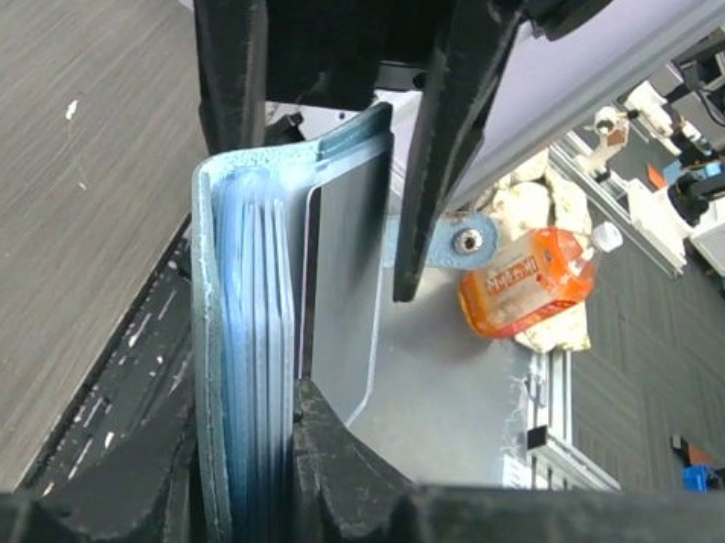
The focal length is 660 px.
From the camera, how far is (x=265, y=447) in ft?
0.365

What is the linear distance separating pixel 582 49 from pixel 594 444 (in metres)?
2.256

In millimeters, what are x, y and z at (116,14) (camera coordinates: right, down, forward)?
(-279, -293, 725)

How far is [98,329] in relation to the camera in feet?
1.707

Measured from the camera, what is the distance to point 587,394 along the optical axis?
2.900 meters

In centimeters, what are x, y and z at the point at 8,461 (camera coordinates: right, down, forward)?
(-24.6, 13.3, 42.1)

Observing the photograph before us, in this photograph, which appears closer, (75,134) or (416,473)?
(75,134)

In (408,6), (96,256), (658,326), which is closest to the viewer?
(408,6)

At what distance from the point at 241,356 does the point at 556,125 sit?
0.824 metres

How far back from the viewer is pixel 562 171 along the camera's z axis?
1366mm

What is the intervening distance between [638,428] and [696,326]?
139.7 cm

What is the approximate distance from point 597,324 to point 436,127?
3331 mm

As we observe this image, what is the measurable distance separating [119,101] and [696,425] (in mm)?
3540

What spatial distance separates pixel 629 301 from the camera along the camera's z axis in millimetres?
3709

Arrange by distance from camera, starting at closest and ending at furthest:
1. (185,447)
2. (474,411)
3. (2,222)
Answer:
(185,447) → (2,222) → (474,411)

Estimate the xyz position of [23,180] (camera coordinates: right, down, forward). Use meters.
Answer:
(-0.294, -0.081, 0.538)

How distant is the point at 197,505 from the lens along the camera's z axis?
0.101m

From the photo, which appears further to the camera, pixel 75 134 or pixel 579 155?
pixel 579 155

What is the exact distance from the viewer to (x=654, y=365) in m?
3.530

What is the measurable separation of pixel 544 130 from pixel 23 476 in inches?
28.35

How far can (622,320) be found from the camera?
353.0 centimetres

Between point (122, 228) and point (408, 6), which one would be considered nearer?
point (408, 6)

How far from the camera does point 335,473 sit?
0.088m
